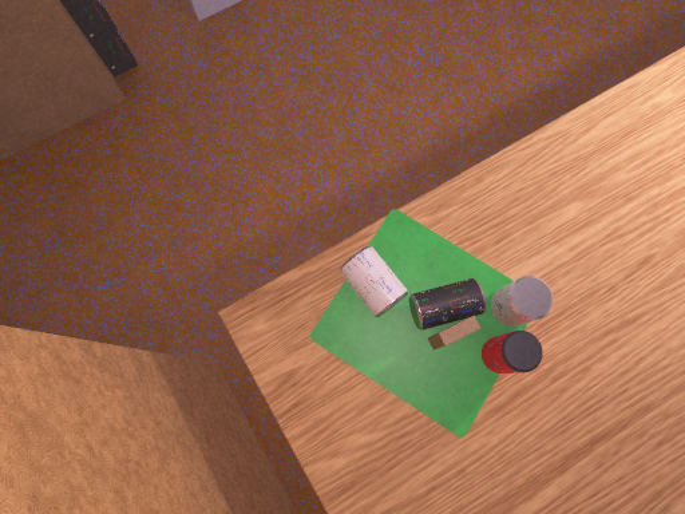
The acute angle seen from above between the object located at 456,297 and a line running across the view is 15 deg.
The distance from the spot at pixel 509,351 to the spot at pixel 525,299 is 9.3 centimetres.
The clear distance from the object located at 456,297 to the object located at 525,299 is 2.2 centimetres.
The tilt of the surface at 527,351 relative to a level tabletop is 0 deg.
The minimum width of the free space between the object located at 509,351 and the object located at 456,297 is 4.5 centimetres.
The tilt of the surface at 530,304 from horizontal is 0 deg.
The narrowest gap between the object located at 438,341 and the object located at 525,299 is 6.2 centimetres.
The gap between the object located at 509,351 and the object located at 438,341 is 3.7 centimetres.
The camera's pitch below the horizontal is 77 deg.
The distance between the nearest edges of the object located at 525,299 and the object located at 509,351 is 2.1 centimetres.
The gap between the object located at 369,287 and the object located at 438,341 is 8.2 centimetres.
